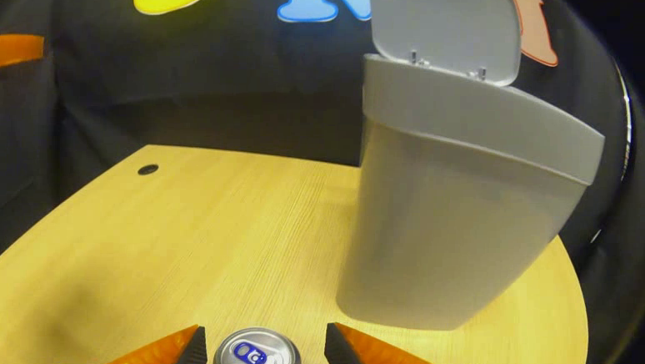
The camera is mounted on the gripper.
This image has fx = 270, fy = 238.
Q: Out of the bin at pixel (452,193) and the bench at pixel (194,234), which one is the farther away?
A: the bench
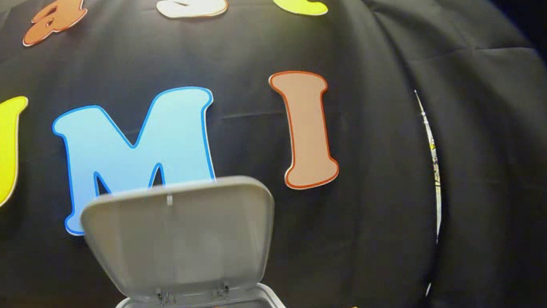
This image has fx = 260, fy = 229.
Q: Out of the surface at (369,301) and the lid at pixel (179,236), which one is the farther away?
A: the surface at (369,301)
